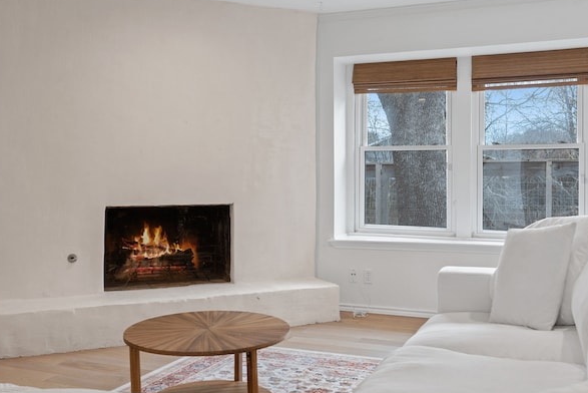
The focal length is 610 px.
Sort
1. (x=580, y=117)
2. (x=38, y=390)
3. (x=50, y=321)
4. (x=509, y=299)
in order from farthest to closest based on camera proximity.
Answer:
(x=580, y=117) > (x=50, y=321) > (x=509, y=299) > (x=38, y=390)

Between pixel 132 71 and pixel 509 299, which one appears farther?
pixel 132 71

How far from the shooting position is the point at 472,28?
174 inches

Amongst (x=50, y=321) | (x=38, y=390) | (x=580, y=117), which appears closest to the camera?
(x=38, y=390)

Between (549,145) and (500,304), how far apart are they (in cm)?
229

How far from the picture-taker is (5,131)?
392cm

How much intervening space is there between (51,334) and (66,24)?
2.03 m

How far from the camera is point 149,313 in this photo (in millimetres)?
3984

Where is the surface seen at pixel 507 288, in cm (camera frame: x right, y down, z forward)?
(94, 40, 268)

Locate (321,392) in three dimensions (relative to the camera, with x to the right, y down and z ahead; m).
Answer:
(0.14, 0.98, 3.03)

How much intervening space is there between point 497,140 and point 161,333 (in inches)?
126

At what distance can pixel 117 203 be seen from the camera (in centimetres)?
422

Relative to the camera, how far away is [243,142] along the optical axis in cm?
457

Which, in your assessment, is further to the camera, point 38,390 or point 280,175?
point 280,175

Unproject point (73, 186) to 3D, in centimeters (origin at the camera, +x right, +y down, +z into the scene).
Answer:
(-149, -6, 410)

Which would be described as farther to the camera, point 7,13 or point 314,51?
point 314,51

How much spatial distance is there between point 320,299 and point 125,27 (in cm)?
237

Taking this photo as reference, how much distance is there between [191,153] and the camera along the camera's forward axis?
14.5 ft

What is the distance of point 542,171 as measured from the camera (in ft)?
15.0

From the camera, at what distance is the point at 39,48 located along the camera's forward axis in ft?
13.1

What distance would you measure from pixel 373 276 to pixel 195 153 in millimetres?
1657

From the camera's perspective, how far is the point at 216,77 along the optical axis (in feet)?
14.7

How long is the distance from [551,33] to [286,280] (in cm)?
261
